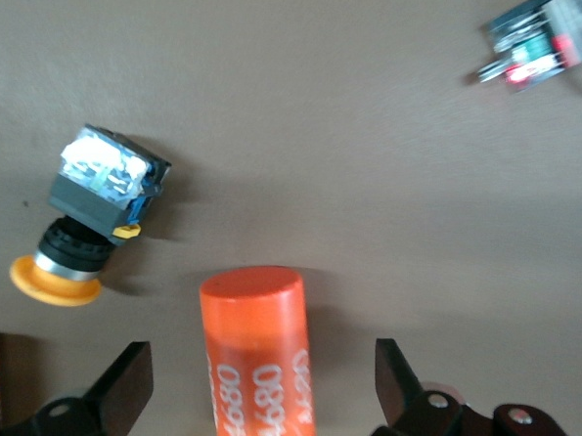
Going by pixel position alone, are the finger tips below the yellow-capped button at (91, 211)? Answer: Yes
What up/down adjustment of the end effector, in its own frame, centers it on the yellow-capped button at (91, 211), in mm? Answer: Up by 59 millimeters
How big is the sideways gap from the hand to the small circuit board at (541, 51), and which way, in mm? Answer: Right by 121 millimeters
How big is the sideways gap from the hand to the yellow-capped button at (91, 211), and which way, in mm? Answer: Left by 76 millimeters
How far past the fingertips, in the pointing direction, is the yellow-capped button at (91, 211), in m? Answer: Around 0.005 meters
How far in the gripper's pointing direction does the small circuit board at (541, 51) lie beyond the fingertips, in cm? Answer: Around 1.3 centimeters
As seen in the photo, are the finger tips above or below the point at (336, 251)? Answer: Below
